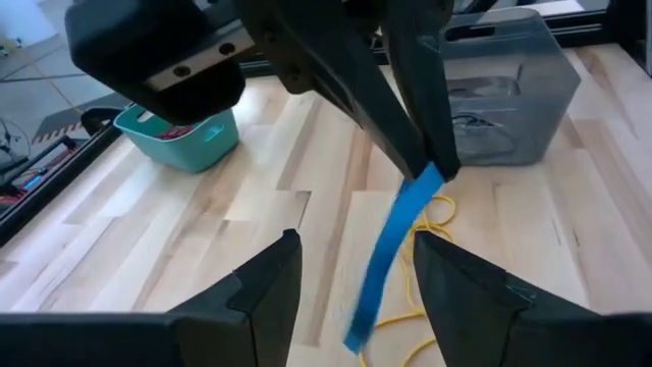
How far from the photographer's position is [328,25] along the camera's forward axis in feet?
0.332

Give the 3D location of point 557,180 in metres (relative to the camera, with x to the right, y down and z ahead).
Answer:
(0.207, -0.005, 0.295)

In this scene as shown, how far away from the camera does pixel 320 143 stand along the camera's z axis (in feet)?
1.337

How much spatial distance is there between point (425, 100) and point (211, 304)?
7.9 cm

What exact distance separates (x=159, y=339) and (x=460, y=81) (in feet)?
1.566

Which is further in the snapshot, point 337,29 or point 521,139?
point 521,139

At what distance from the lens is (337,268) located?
0.905 ft

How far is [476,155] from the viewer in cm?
31.8

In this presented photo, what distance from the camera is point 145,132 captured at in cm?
46.7

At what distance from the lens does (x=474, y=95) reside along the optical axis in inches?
16.38

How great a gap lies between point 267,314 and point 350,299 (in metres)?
0.198

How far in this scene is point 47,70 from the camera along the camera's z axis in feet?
12.515

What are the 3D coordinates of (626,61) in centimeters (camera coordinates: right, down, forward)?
(37.1, -15.6, 40.8)

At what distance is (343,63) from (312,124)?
0.345 meters

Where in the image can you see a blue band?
(392, 250)

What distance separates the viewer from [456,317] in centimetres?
7.7

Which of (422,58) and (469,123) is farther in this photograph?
(469,123)

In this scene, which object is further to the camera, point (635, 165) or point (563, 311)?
point (635, 165)
